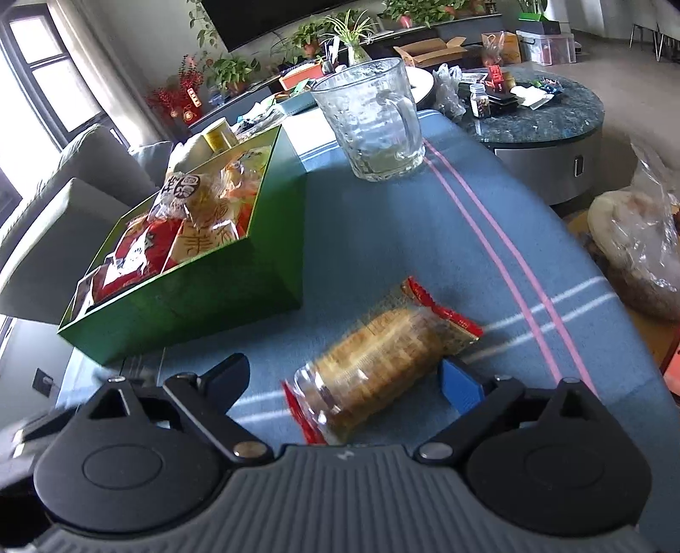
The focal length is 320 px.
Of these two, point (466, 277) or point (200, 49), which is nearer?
point (466, 277)

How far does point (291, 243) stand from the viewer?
0.23m

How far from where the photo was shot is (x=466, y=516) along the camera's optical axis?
3.7cm

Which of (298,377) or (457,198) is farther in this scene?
(457,198)

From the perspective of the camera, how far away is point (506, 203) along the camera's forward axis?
0.20 metres

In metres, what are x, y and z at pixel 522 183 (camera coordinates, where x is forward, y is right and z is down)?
(0.211, 0.140, -0.078)

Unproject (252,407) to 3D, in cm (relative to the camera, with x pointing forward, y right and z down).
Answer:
(17.6, -5.5, 7.5)

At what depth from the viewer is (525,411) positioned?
76 millimetres

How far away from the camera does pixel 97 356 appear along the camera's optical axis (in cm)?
25.8

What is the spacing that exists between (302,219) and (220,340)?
0.417 feet

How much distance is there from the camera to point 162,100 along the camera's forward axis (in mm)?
1743

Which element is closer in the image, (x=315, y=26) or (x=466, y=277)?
(x=466, y=277)

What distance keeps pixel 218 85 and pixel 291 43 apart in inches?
23.92

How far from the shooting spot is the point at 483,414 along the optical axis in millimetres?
67

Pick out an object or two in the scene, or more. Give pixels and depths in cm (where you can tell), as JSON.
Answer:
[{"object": "plastic bag", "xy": [638, 238]}, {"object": "glass mug", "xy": [374, 123]}, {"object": "green box", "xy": [191, 315], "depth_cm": 21.5}, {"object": "round dark table", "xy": [544, 115], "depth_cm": 58.3}]

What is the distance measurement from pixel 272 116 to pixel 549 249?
3.189ft

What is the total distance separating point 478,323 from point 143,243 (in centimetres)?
26.0

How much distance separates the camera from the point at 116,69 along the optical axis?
1419 millimetres
